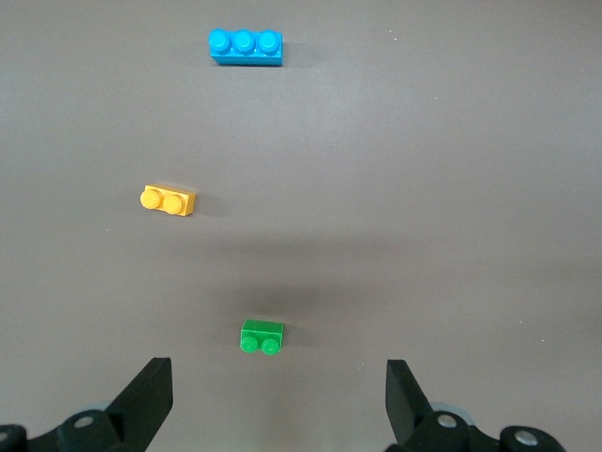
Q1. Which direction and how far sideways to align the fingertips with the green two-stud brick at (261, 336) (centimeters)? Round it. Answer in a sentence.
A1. Compared with the fingertips, the green two-stud brick at (261, 336) sits off to the side by 5 cm to the left.

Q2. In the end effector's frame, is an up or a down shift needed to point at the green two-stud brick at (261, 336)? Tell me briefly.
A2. It's down in the gripper's frame.

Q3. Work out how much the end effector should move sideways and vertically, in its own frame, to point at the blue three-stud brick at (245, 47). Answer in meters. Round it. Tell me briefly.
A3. Go 0.07 m to the left and 0.27 m up.

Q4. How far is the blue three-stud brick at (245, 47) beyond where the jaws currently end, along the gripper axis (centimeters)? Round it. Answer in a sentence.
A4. In the gripper's forward direction, the gap from the tips to the blue three-stud brick at (245, 47) measures 33 cm.

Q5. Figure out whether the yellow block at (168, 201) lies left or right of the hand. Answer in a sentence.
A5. In this image, the yellow block at (168, 201) sits on the gripper's left.

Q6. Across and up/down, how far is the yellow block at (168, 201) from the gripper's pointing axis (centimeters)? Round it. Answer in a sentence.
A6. The gripper should go 18 cm to the left and 7 cm up.

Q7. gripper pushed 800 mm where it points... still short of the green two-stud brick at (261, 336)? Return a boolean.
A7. false

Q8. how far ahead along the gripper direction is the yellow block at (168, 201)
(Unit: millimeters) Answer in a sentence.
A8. The axial distance from the jaws to the yellow block at (168, 201) is 352 mm.

